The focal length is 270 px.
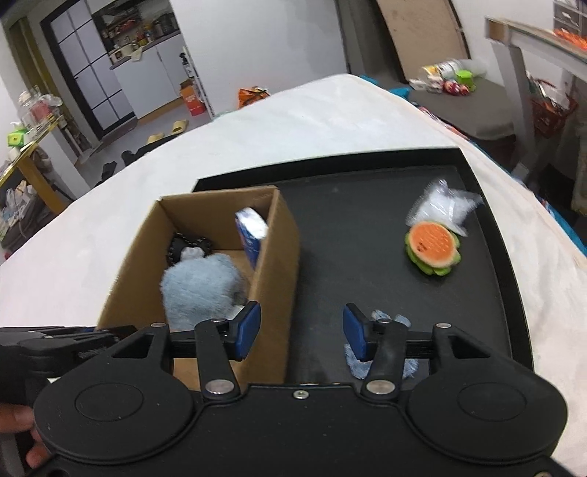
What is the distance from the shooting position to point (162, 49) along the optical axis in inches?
67.70

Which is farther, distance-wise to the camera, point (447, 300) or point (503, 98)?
point (503, 98)

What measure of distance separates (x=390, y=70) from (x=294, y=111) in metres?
0.360

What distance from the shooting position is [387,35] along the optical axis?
579 mm

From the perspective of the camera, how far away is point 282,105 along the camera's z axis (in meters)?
0.573

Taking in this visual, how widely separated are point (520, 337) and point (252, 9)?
1602 mm

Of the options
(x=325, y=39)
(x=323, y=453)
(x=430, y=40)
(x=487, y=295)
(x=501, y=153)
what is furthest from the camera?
(x=325, y=39)

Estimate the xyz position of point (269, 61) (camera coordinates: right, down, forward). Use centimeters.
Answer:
(-16.6, -99.5, 126.5)

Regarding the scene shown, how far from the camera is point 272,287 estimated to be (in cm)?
20.5

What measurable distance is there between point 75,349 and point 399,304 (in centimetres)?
26.5

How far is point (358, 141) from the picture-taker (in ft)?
1.379

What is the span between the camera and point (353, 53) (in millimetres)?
1299

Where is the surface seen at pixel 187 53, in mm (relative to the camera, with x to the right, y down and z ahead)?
(-612, -1028, 1133)

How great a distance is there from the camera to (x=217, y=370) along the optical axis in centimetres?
6.3

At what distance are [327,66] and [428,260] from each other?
157.9 centimetres

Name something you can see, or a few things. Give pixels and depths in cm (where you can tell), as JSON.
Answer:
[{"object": "black tray", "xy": [349, 220], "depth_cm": 31.9}, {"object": "clear bag", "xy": [444, 206]}, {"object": "burger toy", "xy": [433, 250], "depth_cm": 24.1}]

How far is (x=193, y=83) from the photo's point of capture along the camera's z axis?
1653 mm

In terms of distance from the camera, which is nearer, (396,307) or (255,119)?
(396,307)
